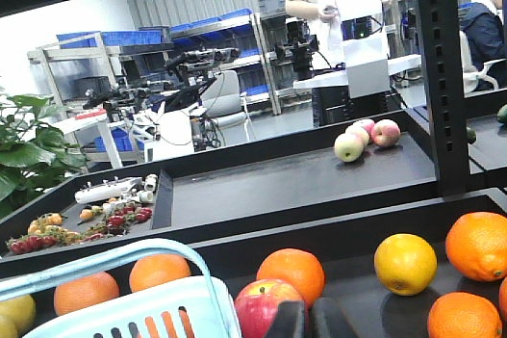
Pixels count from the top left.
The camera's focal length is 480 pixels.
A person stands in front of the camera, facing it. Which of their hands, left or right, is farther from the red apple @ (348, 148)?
right
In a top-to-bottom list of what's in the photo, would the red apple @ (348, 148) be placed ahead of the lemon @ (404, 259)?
yes
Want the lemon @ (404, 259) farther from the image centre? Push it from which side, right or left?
left
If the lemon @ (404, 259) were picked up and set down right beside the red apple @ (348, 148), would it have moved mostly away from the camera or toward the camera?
away from the camera
